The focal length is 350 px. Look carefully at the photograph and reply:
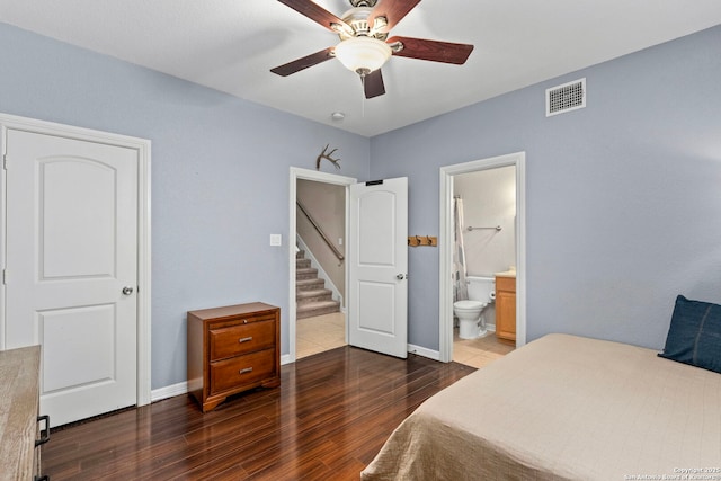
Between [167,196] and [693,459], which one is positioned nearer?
[693,459]

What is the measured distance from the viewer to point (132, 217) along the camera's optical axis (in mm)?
2656

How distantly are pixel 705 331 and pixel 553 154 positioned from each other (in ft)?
5.13

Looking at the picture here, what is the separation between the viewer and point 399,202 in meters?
3.80

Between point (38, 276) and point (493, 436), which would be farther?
point (38, 276)

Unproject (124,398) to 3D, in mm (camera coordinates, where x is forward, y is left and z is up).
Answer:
(2615, 1787, -1194)

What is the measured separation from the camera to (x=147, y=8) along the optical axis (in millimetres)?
2004

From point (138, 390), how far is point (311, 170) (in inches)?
100

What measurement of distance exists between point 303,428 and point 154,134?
251cm

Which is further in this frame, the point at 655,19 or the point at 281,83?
the point at 281,83

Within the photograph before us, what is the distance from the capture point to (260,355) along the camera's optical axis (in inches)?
114

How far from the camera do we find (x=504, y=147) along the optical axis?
10.4ft

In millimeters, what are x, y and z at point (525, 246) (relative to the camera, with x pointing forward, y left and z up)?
(3008, -1437, -49)

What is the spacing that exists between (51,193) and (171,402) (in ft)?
5.78

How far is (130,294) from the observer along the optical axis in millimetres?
2648

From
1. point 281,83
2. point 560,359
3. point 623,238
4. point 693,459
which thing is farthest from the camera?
point 281,83

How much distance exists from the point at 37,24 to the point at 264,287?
97.1 inches

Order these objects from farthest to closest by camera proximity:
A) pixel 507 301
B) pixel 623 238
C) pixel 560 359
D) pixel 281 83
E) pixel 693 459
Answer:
pixel 507 301 → pixel 281 83 → pixel 623 238 → pixel 560 359 → pixel 693 459

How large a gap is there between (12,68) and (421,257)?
141 inches

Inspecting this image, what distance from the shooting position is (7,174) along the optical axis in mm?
2184

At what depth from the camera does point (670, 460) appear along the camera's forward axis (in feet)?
3.68

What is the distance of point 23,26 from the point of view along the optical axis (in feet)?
7.21

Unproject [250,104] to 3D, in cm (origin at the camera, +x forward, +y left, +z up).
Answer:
(335, 106, 132)
